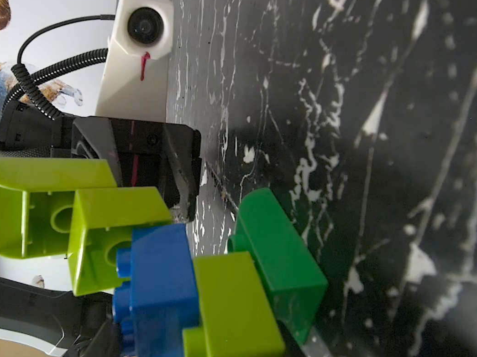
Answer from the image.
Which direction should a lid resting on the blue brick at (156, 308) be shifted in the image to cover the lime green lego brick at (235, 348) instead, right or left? right
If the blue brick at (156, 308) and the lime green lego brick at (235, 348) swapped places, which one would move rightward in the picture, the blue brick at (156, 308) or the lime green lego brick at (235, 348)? the blue brick
